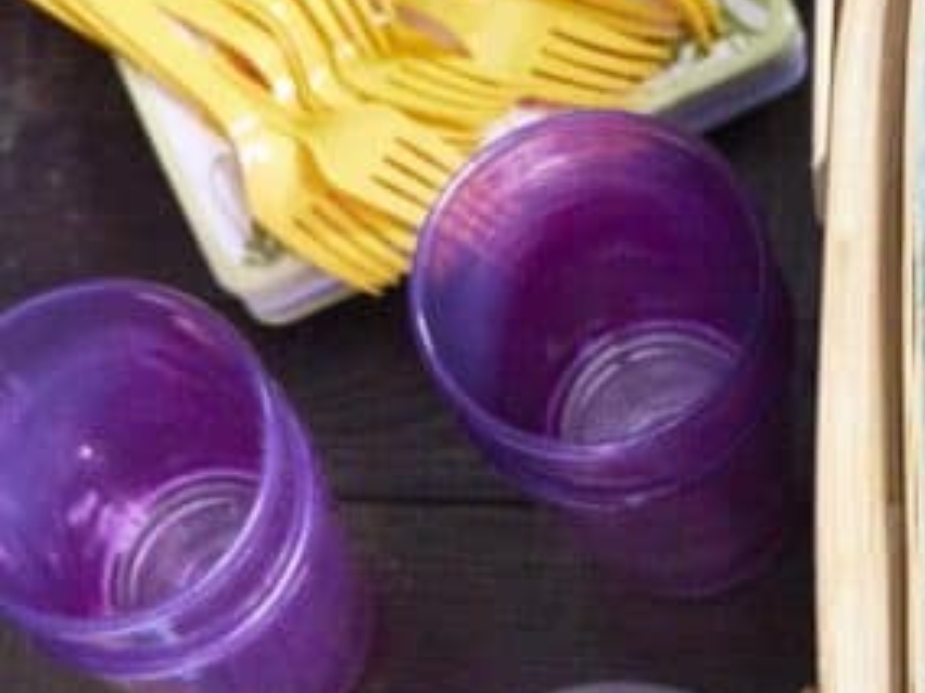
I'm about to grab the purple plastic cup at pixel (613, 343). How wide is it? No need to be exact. 9 cm.
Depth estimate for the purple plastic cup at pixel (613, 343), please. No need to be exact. 124 cm.
